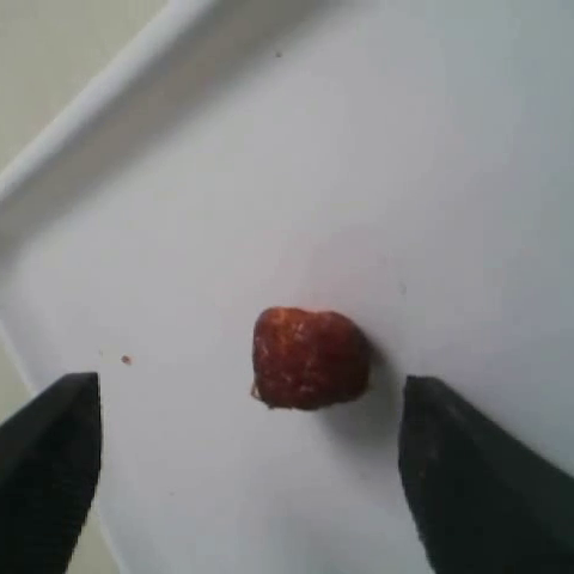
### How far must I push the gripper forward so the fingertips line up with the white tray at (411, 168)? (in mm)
9 mm.

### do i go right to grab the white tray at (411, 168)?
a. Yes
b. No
a.

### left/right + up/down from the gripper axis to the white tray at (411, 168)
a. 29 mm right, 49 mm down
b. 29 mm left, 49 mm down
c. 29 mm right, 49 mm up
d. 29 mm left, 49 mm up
c.

